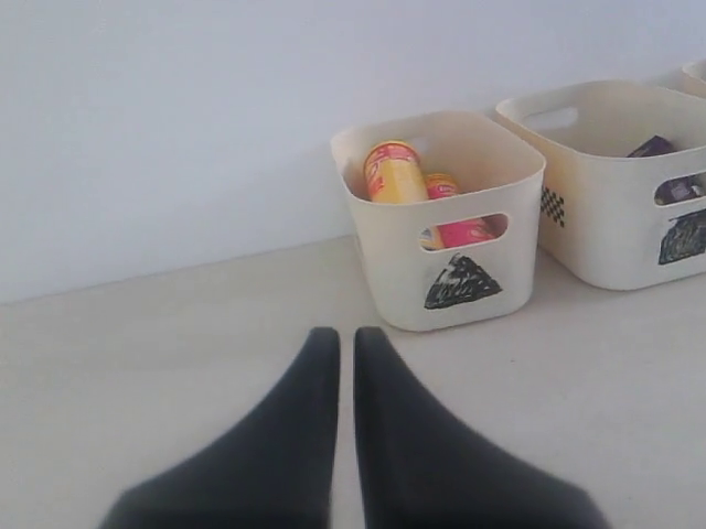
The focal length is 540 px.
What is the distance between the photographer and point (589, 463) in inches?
14.78

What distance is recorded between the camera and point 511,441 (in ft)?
1.31

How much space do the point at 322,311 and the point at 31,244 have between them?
364 mm

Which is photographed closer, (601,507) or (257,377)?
(601,507)

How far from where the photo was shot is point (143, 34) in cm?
56.9

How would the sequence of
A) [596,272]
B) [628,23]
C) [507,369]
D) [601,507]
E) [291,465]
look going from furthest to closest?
[628,23], [596,272], [507,369], [601,507], [291,465]

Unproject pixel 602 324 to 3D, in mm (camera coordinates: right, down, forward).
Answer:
(228, 77, 496)

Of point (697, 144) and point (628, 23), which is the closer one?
point (697, 144)

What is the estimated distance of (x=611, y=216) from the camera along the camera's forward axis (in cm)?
49.2

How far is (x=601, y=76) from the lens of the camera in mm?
690

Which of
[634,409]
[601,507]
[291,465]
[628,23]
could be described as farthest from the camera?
[628,23]

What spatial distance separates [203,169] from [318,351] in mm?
579

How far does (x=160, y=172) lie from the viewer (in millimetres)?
640

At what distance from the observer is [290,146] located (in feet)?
2.15

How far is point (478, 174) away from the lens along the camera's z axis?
651 millimetres

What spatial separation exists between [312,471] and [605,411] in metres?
0.41

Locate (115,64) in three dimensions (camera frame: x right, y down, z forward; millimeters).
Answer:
(-248, -185, 578)

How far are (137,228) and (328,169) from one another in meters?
0.24

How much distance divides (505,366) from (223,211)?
388 millimetres

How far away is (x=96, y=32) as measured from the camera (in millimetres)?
561

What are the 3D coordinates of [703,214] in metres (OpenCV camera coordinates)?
(0.319, -0.023, 0.496)

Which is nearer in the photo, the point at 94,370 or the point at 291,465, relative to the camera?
the point at 291,465

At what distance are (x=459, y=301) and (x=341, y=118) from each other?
27.6cm
